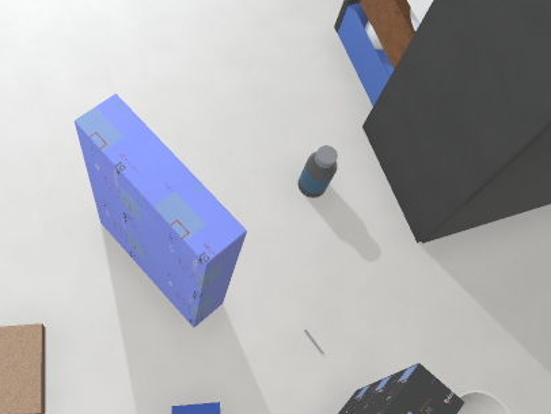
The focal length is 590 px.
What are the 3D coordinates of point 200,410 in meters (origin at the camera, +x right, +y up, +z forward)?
(-0.095, -0.257, 0.726)

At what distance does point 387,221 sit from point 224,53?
1.295 ft

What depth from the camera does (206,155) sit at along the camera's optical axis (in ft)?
3.039

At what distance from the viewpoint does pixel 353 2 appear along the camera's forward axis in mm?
993

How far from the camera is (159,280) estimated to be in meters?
0.783

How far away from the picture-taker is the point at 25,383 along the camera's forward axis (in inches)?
28.09

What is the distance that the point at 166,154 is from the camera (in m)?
0.608

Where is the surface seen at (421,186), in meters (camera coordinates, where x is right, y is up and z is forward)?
(0.211, 0.029, 0.874)

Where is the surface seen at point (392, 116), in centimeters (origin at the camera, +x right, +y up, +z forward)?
(17.4, 13.5, 90.0)

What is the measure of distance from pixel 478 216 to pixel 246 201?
345 mm

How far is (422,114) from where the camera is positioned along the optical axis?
82.7 centimetres

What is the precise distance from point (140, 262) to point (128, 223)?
111 mm

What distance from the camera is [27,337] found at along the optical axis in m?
0.738

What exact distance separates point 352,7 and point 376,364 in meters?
0.572

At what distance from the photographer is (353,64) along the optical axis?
102.7cm

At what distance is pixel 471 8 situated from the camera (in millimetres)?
689
